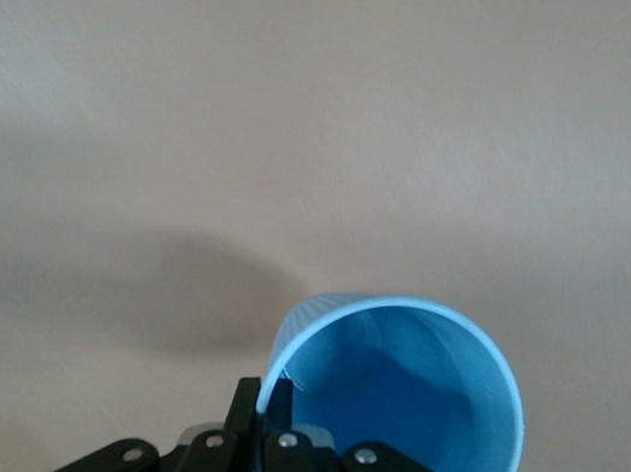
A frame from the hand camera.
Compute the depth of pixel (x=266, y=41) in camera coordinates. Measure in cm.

26.6 cm

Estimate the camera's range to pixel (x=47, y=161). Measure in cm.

25.7 cm

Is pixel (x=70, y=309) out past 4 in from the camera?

yep

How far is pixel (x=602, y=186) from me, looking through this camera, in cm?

30.9 cm

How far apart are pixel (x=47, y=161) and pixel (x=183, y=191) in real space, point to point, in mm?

77 mm

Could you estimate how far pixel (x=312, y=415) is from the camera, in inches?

8.7 in

